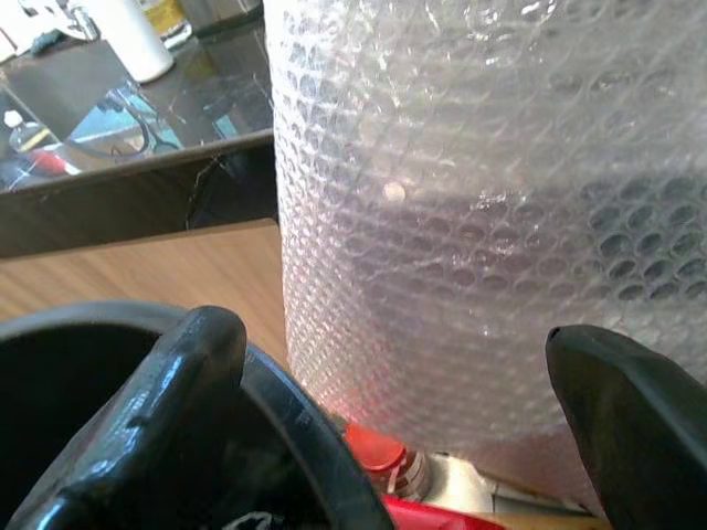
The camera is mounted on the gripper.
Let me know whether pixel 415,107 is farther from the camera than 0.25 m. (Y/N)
N

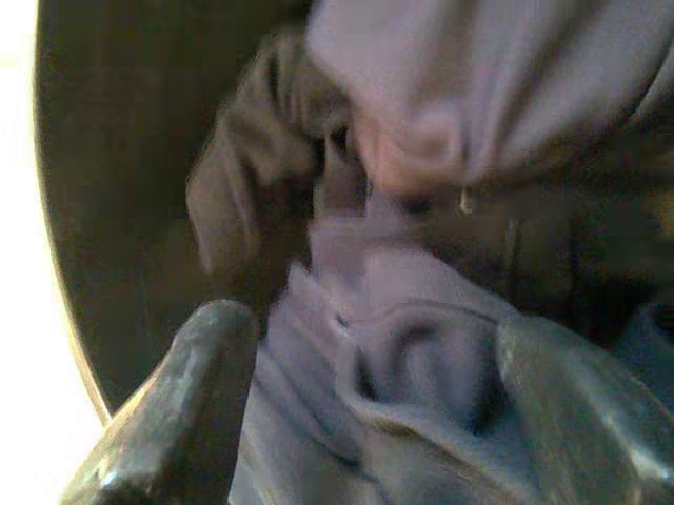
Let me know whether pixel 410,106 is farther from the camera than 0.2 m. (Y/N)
N

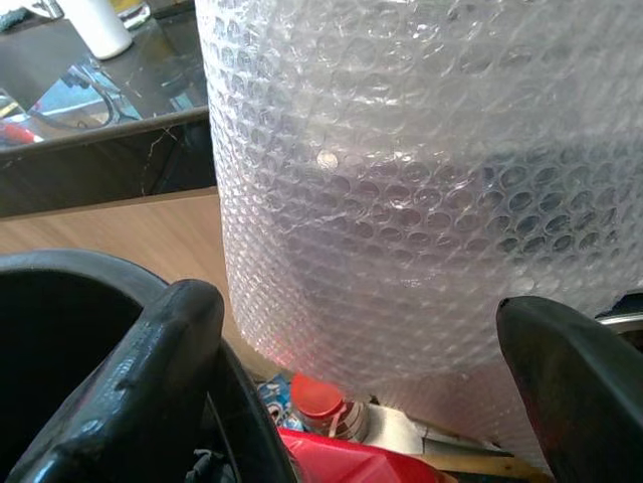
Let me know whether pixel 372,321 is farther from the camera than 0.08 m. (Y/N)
Y

